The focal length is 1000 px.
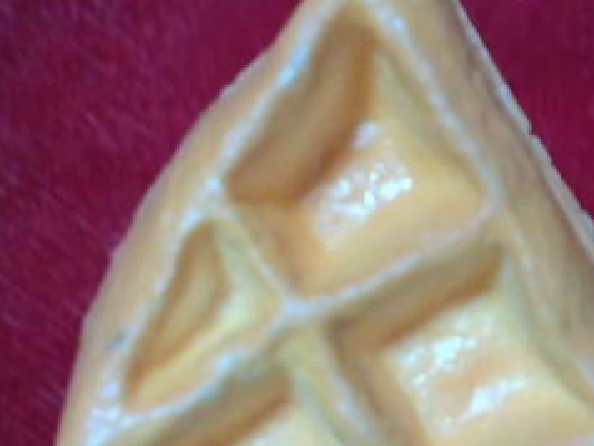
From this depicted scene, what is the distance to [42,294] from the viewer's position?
0.156 metres

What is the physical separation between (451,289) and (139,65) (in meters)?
0.080

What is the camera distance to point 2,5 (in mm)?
154

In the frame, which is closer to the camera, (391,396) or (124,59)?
(391,396)

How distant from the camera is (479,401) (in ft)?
0.282

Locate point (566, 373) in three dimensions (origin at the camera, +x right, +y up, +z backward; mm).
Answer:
(23, -13, -85)

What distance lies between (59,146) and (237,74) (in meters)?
0.029

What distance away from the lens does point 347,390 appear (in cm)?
8.5

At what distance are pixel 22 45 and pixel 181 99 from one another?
0.081 feet

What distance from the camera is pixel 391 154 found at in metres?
0.091

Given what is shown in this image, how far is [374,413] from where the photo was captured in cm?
8.5

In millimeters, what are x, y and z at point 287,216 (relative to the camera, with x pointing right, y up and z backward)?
(-1, 1, -90)

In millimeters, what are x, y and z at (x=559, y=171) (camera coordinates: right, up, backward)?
(39, 8, -146)

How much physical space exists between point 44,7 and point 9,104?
0.050ft

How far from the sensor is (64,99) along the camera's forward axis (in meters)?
0.154

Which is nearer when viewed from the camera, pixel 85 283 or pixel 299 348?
pixel 299 348

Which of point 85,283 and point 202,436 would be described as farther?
point 85,283

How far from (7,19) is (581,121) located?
8.6 cm

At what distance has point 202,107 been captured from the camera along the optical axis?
0.152 metres

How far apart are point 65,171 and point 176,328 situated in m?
0.074

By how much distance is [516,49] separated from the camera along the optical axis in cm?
14.6
